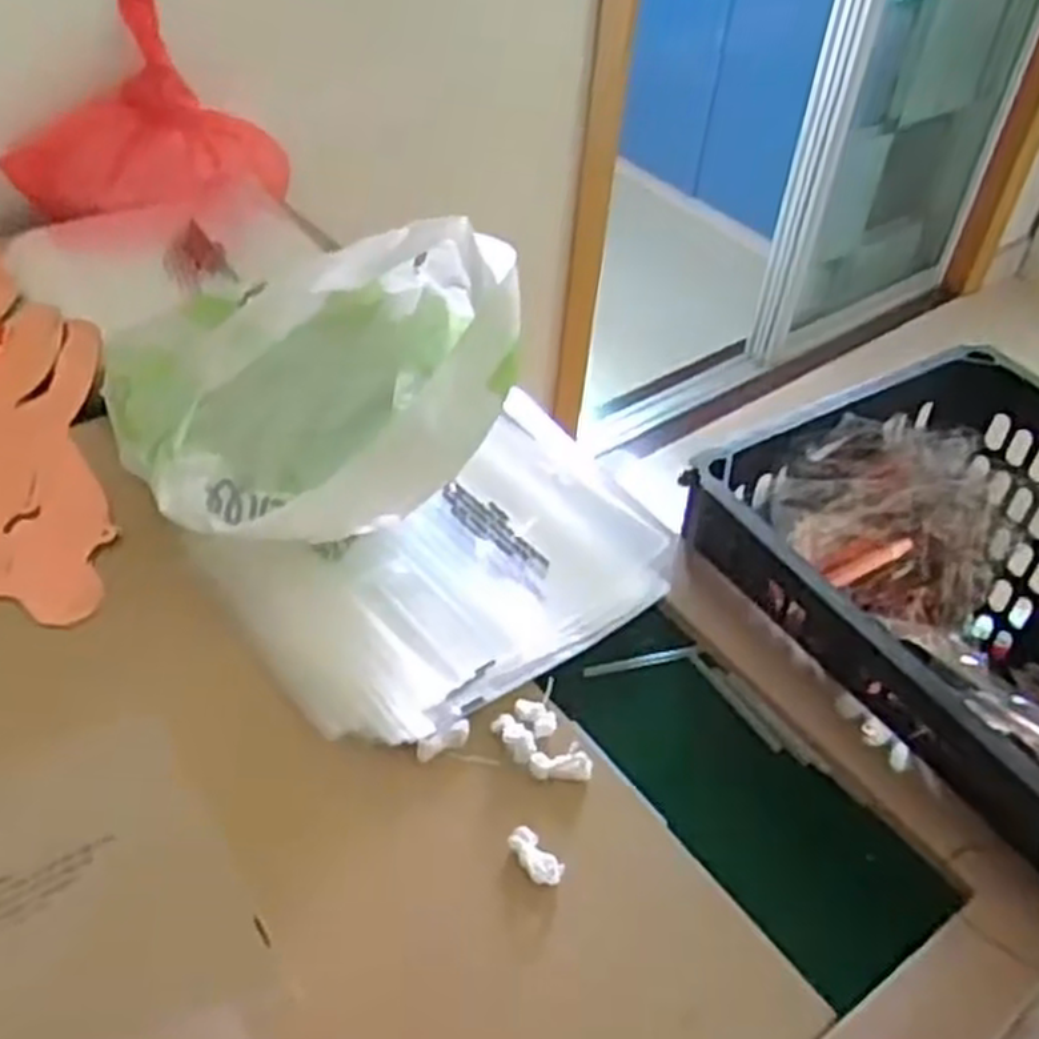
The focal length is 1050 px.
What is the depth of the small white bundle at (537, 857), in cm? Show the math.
Edge pixels: (511, 833), (558, 884)
True span ≈ 3.5 cm
Span in pixels = √((558 − 511)² + (884 − 833)²) = 69 px
Distance from the camera = focal length × true span ÷ span in pixels = 1050 × 3.5 ÷ 69 = 53.3 cm
